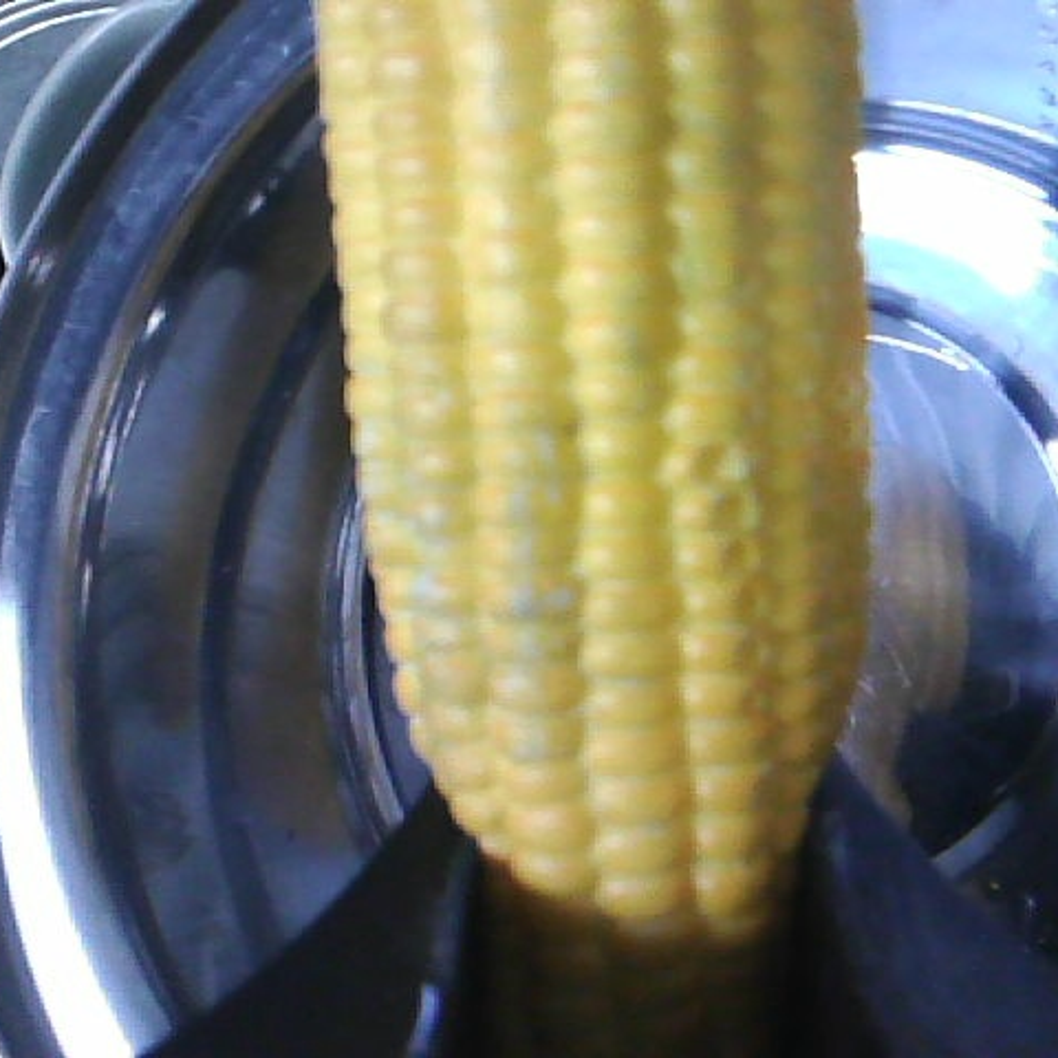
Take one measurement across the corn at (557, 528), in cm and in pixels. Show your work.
True size ≈ 3.9 cm
Edges: (366, 534), (868, 519)
Apparent size = √((868 - 366)² + (534 - 519)²) = 502 px
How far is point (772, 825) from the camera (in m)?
0.086
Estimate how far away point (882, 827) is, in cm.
8.7
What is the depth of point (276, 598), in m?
0.220
